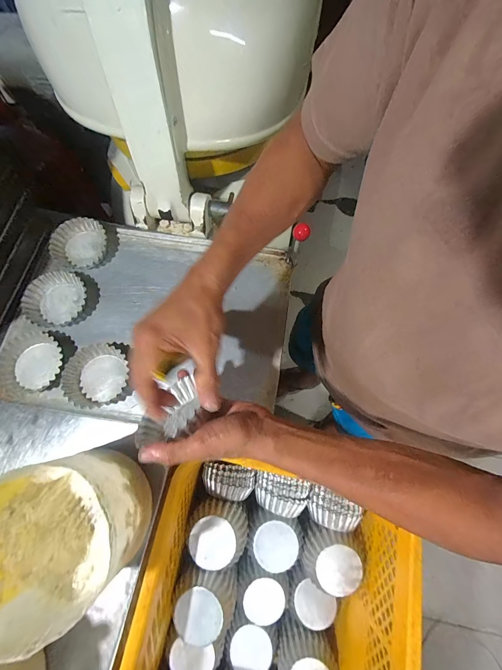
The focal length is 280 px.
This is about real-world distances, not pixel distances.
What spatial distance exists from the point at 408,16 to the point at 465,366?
226 mm

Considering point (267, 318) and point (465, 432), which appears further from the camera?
point (267, 318)

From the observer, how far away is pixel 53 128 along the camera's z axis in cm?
100.5

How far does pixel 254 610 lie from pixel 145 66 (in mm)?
915

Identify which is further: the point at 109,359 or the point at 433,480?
the point at 109,359

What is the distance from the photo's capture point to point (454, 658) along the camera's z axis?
3.165 feet

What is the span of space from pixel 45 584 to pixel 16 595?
0.028 meters

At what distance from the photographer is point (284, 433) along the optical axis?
0.294 metres

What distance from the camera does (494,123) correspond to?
0.149 meters

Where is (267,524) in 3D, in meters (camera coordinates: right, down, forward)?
(0.029, 0.333, 0.497)

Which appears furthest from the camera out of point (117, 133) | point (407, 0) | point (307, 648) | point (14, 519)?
point (307, 648)

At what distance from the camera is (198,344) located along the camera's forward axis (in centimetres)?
25.8

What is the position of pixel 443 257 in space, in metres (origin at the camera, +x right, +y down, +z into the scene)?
(0.137, -0.055, 0.202)

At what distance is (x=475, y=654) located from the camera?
977 millimetres

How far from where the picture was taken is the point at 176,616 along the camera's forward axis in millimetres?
450

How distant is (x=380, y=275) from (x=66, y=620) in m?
0.459

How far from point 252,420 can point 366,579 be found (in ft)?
1.353

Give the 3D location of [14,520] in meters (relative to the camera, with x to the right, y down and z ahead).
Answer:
(-0.302, 0.237, 0.362)

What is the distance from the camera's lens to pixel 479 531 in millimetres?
231

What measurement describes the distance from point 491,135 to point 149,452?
1.114 ft

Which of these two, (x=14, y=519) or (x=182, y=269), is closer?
(x=14, y=519)

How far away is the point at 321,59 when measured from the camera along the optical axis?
0.265 metres

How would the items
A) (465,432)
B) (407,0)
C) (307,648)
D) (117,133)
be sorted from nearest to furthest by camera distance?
1. (407,0)
2. (465,432)
3. (117,133)
4. (307,648)
